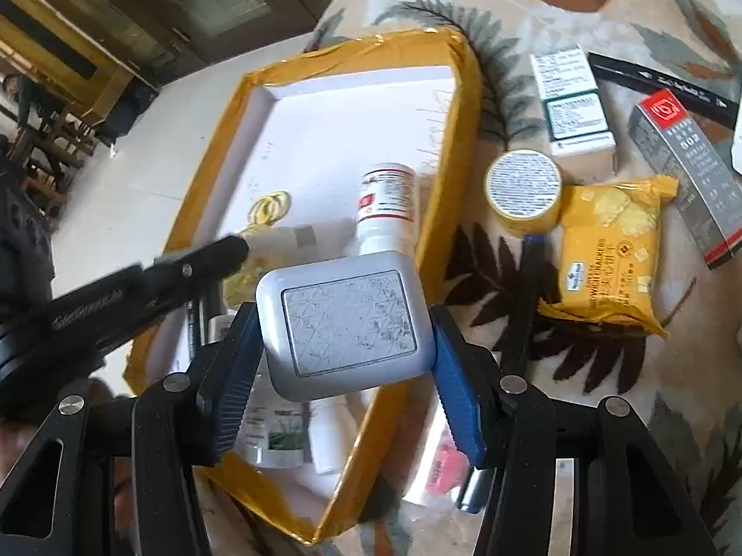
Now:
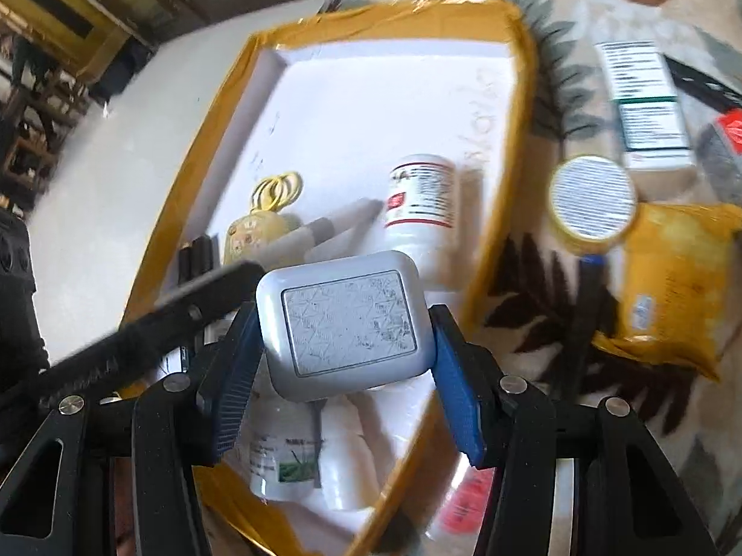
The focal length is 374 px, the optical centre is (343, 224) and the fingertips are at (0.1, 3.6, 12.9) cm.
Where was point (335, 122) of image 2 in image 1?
[317, 146]
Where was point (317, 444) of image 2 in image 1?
[306, 415]
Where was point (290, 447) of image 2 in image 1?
[278, 418]
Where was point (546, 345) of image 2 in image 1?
[499, 317]
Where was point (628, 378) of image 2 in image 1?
[579, 342]
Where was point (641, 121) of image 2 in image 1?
[564, 114]
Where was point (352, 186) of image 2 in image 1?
[332, 197]
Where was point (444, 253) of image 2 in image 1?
[407, 242]
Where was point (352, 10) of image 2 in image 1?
[330, 48]
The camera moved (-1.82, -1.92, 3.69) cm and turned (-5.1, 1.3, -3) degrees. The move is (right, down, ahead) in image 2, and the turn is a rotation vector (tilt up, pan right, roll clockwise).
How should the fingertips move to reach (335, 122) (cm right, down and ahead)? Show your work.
Same point in image 1: (317, 146)
Lens distortion: small
Without the rotation = (317, 146) rotated by (5.1, -1.3, 3) degrees = (313, 109)
Disparity in x = 313 - 335 = -22 px
Pixels from centre = 313 - 343 = -30 px
Depth = (focal length · move right - pixels from centre · move ahead) / disparity = (374 · (-1.82) - (-30) · 3.69) / (-22) = (-680.68 - (-110.7)) / (-22) = -569.98 / (-22) = 25.9 cm
Right of the camera ≈ -0.5 cm
Down from the camera ≈ -7.3 cm
Offset = (right, down, depth) - fingertips = (-0.5, -7.3, 25.9) - (0.1, 3.6, 12.9) = (-0.6, -10.9, 13.0) cm
If I closed now, would that point be between the fingertips? no
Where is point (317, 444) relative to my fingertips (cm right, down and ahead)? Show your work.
Same point in image 1: (306, 415)
Lens distortion: too large to triangulate
Depth by eye ≈ 15.8 cm
Right of the camera ≈ -1.2 cm
Down from the camera ≈ 10.6 cm
Offset = (right, down, depth) - fingertips = (-1.2, 10.6, 15.8) - (0.1, 3.6, 12.9) = (-1.3, 7.0, 2.9) cm
If I closed now, would that point be between the fingertips? no
